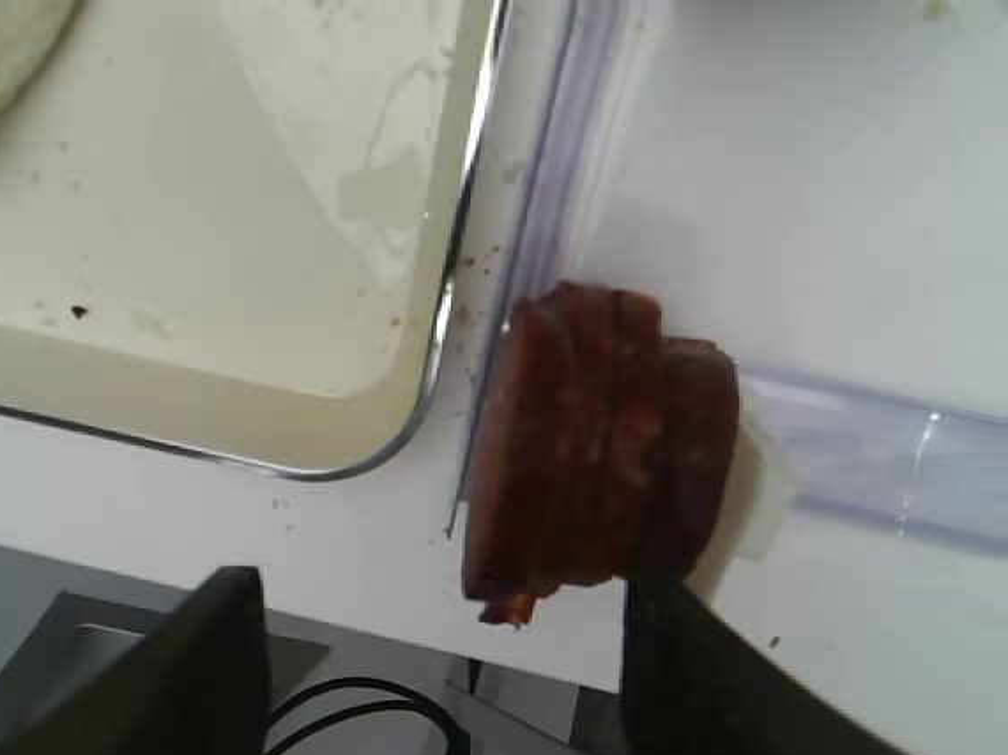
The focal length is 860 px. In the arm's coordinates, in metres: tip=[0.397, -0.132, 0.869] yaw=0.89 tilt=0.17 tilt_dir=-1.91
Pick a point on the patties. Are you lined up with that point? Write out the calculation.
Patties: at (602, 453)
Going straight down, the gripper lands at: (477, 503)
Error right in the picture ~ 0.021 m
Error up in the picture ~ 0.009 m
Picture right, in the arm's axes = (cos(yaw), sin(yaw)) = (cos(0.89), sin(0.89)) = (0.629, 0.777)
Picture up, in the arm's axes = (-sin(yaw), cos(yaw)) = (-0.777, 0.629)
Move = error right * picture right + error up * picture up = 0.021 * (0.629, 0.777) + 0.009 * (-0.777, 0.629) = (0.006, 0.022) m
New position = tip + move = (0.397, -0.132) + (0.006, 0.022) = (0.403, -0.110) m
Length of the move = sqrt(0.006**2 + 0.022**2) = 0.023 m
Lined up (within 0.02 m)? 0.023 >= 0.02, so no
